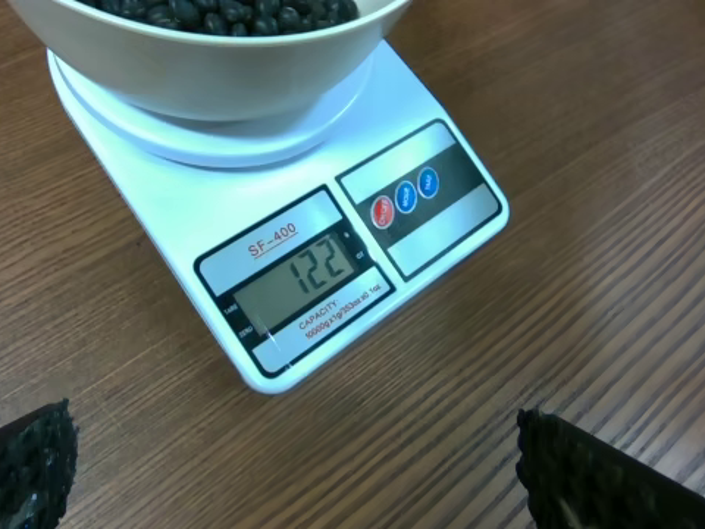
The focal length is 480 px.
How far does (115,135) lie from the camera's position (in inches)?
7.43

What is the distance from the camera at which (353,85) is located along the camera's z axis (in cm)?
21.2

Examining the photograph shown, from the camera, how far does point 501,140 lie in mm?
277

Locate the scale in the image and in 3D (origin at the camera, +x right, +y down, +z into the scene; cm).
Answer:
[322, 279], at (-1.3, 0.6, 19.9)

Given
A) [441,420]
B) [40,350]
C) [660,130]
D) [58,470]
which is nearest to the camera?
[58,470]

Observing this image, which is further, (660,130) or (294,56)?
(660,130)

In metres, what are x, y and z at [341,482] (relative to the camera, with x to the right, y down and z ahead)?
(-0.005, 0.089, 0.195)

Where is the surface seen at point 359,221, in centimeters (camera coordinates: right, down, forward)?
(0.2, -1.9, 21.1)

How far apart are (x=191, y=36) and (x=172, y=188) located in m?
0.082

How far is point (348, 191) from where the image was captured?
0.212 m

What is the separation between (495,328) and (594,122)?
15.4cm

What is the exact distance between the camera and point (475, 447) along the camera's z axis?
21.6cm

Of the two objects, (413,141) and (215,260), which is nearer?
(215,260)

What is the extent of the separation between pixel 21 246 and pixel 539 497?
205 mm

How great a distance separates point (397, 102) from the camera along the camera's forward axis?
0.234 metres

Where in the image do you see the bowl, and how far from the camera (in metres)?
(206, 60), 0.127 metres

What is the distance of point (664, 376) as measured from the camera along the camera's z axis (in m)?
0.257

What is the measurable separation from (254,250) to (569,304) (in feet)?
0.540

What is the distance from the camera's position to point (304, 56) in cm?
13.6
